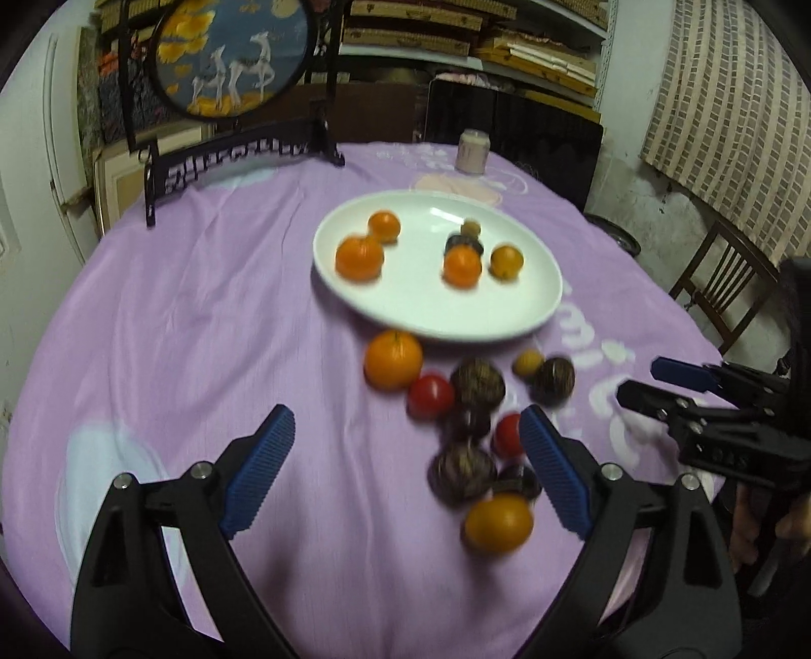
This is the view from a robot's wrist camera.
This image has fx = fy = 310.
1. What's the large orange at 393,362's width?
4cm
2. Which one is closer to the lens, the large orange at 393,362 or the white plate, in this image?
the large orange
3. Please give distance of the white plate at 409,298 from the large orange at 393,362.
9cm
